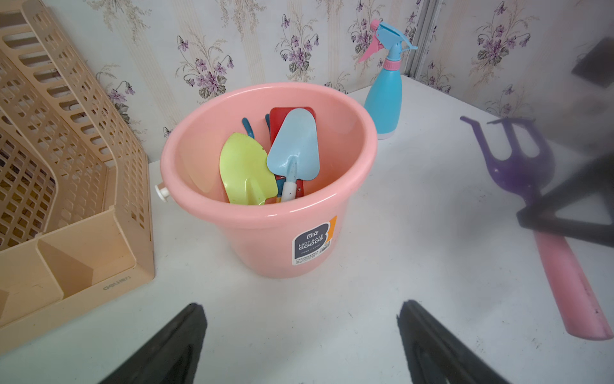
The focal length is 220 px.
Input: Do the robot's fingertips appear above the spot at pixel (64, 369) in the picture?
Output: yes
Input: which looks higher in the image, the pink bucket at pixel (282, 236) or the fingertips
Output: the pink bucket at pixel (282, 236)
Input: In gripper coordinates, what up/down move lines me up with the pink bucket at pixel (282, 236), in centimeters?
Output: 3.9 down
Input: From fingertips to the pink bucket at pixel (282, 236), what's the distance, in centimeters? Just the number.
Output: 10.8
